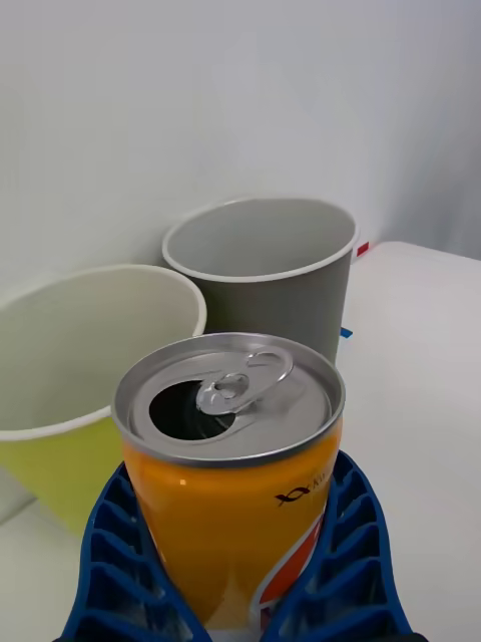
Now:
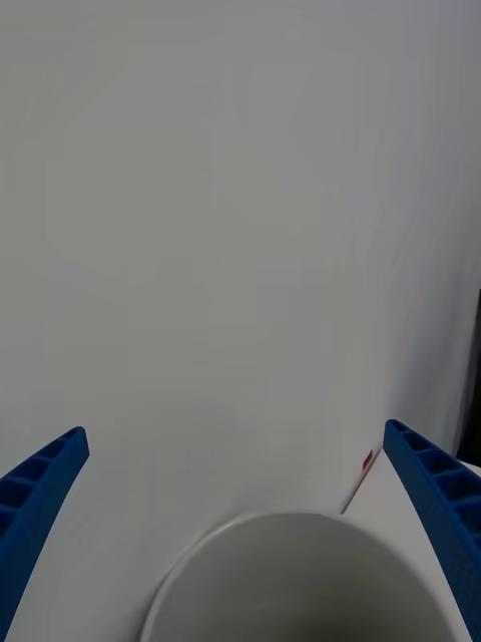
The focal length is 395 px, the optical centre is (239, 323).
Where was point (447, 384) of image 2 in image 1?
[466, 215]
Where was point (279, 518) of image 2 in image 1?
[269, 198]
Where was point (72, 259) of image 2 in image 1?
out of view
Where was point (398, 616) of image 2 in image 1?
[337, 243]
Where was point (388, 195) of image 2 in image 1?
out of view
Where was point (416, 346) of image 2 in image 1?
[426, 151]
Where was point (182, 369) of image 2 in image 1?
[202, 57]
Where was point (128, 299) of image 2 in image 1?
out of view
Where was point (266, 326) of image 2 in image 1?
[267, 52]
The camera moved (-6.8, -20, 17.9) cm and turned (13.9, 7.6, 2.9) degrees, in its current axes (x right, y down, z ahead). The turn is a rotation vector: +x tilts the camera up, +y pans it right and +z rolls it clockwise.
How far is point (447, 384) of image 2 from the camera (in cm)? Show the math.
In image 1: (466, 215)
Lens distortion: small
Without the rotation = (466, 215) rotated by (-13.9, -7.6, -2.9) degrees = (391, 308)
Shift in y = 308 - 384 = -76 px
Pixels from centre = 308 - 323 = -15 px
Depth = (focal length · move down - pixels from centre · move ahead) / shift = (395 · (-20) - (-15) · 17.9) / (-76) = (-7900 - (-268.5)) / (-76) = -7631.5 / (-76) = 100.4 cm
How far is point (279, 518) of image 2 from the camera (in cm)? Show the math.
In image 1: (269, 198)
Lens distortion: small
Without the rotation = (269, 198) rotated by (-13.9, -7.6, -2.9) degrees = (212, 298)
Shift in y = 298 - 518 = -220 px
Pixels from centre = 298 - 323 = -25 px
Depth = (focal length · move down - pixels from centre · move ahead) / shift = (395 · (-20) - (-25) · 17.9) / (-220) = (-7900 - (-447.5)) / (-220) = -7452.5 / (-220) = 33.9 cm
